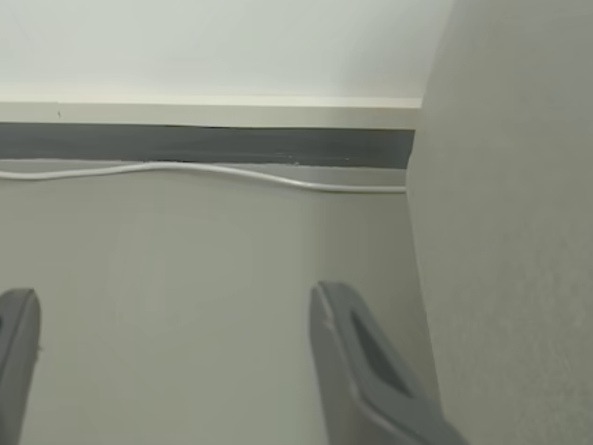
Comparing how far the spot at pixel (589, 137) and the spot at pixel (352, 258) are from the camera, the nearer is the spot at pixel (589, 137).
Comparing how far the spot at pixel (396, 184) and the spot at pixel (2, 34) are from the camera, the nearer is the spot at pixel (2, 34).
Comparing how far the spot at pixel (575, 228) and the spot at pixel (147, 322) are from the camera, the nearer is the spot at pixel (575, 228).
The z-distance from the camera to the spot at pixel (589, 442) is 0.215 m.
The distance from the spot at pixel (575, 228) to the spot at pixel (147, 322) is 0.360 m.
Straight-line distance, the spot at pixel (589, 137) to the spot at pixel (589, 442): 0.098 m.
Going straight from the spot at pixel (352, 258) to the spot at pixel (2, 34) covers 0.368 m.
